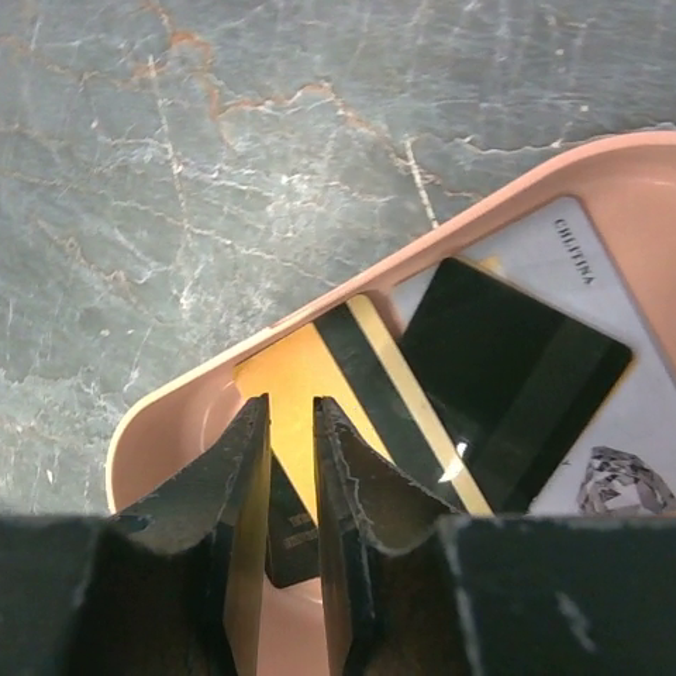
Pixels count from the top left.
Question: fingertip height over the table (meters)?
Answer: 0.047 m

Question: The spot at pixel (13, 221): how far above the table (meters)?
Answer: 0.000 m

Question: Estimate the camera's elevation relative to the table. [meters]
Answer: 0.176 m

